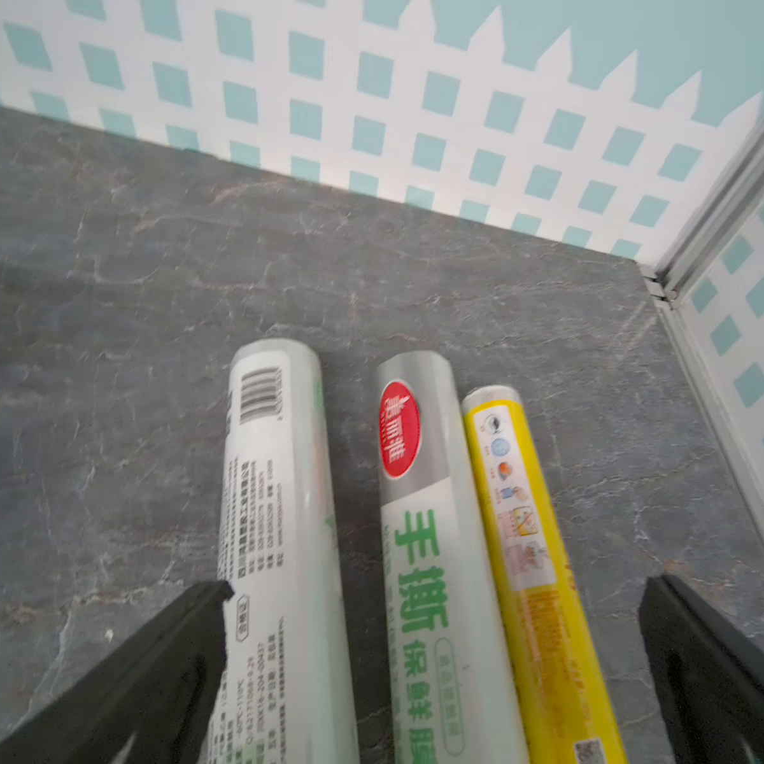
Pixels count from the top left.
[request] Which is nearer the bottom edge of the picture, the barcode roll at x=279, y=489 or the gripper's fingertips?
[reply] the gripper's fingertips
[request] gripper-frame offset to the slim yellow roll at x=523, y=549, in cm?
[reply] 4.2 centimeters to the right / 7.1 centimeters down / 8.3 centimeters forward
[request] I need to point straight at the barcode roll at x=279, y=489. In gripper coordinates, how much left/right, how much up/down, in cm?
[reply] 6.6 centimeters to the left / 3.7 centimeters down
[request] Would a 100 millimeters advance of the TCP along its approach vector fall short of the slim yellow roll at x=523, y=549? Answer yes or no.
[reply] no
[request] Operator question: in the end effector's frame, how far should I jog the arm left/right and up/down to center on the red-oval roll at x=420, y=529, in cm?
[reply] 0.6 centimeters to the left / 5.4 centimeters down
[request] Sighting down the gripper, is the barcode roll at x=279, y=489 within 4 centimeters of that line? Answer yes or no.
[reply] no
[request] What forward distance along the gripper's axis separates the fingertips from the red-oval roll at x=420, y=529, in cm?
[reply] 7.7 centimeters
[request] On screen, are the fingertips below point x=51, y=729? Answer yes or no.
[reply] no
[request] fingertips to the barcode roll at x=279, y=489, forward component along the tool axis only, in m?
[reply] 0.081 meters
